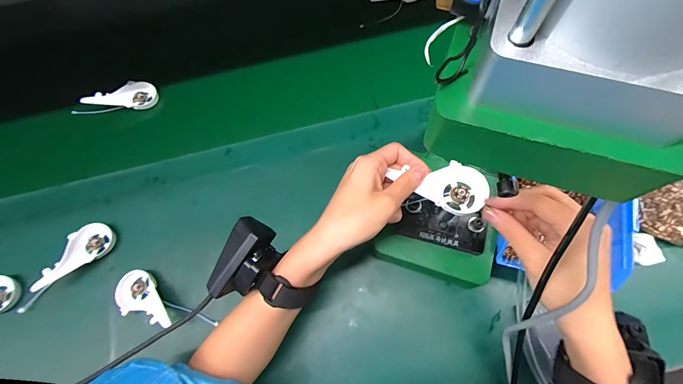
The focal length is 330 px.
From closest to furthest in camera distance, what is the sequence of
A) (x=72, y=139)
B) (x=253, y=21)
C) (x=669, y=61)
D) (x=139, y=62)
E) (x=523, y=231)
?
(x=669, y=61)
(x=523, y=231)
(x=72, y=139)
(x=139, y=62)
(x=253, y=21)

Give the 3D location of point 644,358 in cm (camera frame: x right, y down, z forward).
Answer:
(22.9, 12.6, 24.7)

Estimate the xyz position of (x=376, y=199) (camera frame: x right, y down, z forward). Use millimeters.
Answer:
(28, 6, 266)

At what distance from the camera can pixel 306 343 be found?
0.383 meters

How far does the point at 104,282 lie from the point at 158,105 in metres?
0.273

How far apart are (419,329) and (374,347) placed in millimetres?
56

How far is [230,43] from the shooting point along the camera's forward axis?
48.90 inches

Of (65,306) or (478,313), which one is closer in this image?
(478,313)

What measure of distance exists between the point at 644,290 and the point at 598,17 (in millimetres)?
416

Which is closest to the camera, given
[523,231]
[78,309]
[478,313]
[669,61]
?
[669,61]

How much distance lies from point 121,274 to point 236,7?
1032mm

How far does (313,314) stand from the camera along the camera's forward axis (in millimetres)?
390

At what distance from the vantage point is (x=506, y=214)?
10.51 inches

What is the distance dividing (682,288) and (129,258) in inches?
25.98

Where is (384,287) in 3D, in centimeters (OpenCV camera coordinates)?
(5.2, 11.4, 39.6)

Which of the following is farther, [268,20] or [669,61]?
[268,20]

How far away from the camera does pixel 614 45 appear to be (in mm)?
95

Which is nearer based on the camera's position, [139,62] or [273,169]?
[273,169]

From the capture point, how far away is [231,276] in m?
0.288

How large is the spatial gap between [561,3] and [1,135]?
1.047 metres

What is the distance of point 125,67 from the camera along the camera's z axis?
1.057 meters

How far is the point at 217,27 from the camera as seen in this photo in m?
1.157

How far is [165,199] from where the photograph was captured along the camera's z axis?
46.2 centimetres
